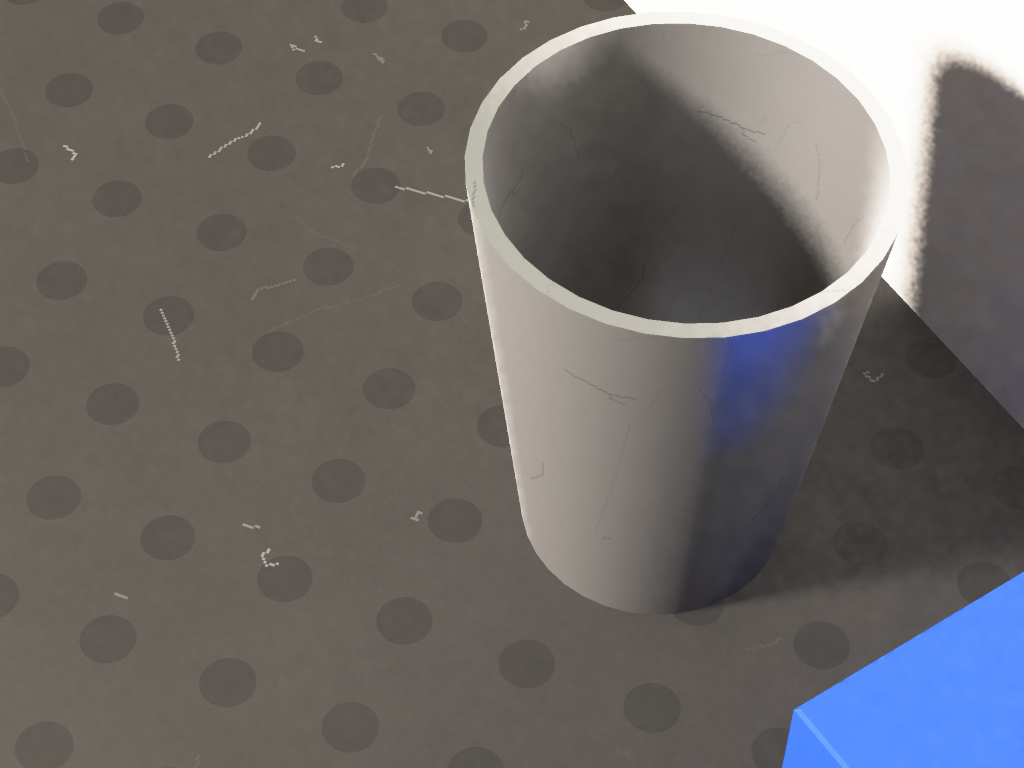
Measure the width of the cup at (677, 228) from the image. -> roughly 7.0 cm
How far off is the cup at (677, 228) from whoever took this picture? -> roughly 47.1 cm
